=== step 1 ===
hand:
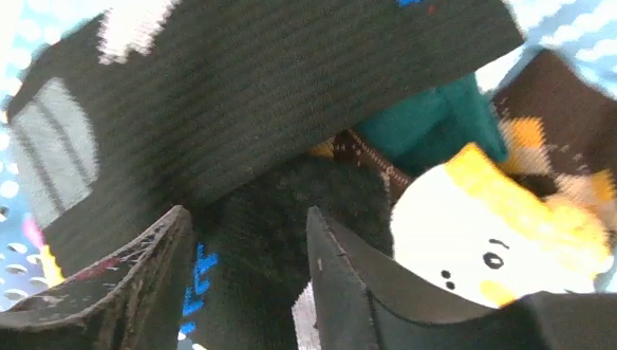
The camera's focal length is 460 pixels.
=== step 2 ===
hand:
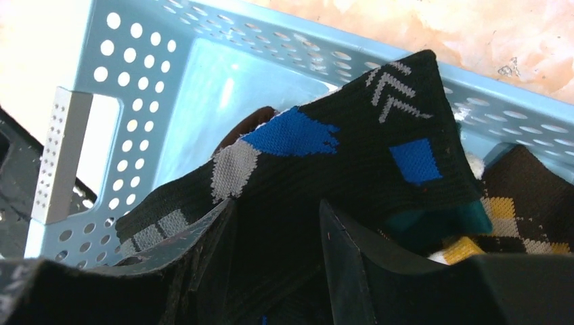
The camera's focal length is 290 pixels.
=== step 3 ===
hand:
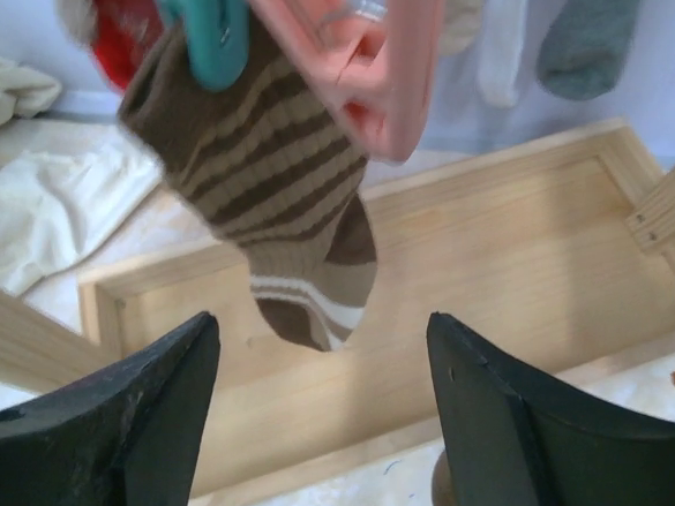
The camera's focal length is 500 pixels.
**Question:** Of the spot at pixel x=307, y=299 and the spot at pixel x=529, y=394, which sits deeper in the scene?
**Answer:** The spot at pixel x=307, y=299

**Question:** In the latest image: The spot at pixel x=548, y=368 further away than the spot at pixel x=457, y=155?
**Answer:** No

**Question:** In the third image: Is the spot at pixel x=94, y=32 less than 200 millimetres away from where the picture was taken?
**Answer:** Yes

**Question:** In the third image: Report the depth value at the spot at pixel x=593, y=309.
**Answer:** 474 millimetres

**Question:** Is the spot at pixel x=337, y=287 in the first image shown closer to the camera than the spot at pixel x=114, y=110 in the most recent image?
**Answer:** Yes

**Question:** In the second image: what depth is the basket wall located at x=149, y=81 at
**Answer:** 195 millimetres

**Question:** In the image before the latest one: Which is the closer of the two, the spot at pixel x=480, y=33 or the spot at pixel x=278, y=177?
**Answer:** The spot at pixel x=278, y=177

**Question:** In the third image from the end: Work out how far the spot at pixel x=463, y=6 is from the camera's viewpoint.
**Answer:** 146 millimetres

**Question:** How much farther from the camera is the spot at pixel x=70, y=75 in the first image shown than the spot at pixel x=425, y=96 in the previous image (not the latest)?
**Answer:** 36 millimetres

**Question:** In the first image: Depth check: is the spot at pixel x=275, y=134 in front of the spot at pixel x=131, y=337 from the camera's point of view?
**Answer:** No

